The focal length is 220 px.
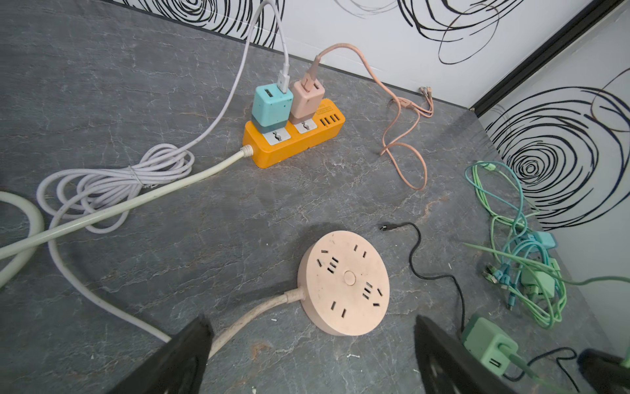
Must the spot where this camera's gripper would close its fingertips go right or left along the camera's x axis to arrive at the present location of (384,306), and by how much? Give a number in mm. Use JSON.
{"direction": "right", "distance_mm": 78}

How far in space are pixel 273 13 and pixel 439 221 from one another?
0.45 meters

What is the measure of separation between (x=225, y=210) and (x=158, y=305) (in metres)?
0.10

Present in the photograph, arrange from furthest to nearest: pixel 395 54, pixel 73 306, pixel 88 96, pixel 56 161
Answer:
1. pixel 395 54
2. pixel 88 96
3. pixel 56 161
4. pixel 73 306

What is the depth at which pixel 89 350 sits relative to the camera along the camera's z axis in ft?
0.54

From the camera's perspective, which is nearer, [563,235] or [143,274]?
[143,274]

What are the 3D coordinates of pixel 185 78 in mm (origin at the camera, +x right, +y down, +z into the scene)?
(-177, -159, 306)

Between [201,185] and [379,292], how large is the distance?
0.747 ft

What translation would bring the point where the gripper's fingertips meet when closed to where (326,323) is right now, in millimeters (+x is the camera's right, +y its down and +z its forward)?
(14, 57, 113)

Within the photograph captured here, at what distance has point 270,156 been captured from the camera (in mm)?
275

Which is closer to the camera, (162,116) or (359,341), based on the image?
(359,341)

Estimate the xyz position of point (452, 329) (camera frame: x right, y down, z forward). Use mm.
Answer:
(184, 158, 289)

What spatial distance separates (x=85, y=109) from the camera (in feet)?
0.78

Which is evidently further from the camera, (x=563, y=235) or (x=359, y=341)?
(x=563, y=235)

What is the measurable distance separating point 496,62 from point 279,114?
625 millimetres

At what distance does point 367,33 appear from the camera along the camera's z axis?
45.1 centimetres

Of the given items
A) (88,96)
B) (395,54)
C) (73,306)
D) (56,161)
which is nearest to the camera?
(73,306)

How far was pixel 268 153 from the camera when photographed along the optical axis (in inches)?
10.55

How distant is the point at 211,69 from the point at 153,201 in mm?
215

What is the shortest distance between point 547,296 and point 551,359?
0.280 feet

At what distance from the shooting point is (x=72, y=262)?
181mm

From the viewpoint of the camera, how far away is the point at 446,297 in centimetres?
30.8

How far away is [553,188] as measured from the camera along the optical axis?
52.2 cm

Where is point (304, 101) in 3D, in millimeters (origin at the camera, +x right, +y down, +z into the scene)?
(-10, -114, 270)

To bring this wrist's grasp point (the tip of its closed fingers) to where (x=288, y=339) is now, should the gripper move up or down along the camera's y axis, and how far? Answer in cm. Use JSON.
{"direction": "down", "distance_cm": 7.6}

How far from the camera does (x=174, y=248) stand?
21.3cm

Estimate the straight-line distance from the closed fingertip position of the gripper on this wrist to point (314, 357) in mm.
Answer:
154
